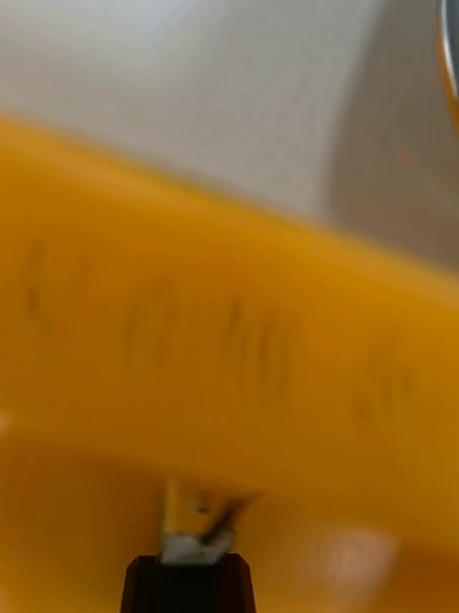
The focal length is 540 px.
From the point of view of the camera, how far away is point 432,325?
0.032 m

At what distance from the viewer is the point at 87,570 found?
10.1cm

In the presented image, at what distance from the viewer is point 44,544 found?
0.326 feet

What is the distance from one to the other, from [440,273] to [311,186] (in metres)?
0.030

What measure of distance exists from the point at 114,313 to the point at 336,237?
77 millimetres

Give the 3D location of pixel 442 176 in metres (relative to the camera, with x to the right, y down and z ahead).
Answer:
(0.039, -0.024, 0.101)

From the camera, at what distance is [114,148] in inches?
3.67

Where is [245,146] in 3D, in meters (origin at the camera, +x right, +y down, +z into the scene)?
(0.003, -0.028, 0.096)

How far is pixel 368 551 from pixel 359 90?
0.088 meters

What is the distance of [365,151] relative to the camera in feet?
0.323

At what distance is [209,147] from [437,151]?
42 mm

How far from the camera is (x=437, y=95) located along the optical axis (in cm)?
9.8

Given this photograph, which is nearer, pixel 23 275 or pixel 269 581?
pixel 23 275

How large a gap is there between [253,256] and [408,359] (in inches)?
0.43

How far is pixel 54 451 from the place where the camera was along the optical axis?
97mm

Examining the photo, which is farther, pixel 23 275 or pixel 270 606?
pixel 270 606

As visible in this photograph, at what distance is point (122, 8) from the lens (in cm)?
9.0

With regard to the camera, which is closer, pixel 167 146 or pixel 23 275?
pixel 23 275

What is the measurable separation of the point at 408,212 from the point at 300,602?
0.080 metres

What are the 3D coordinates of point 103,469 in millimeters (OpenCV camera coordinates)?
(-24, 31, 98)

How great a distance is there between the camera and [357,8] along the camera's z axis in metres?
0.094
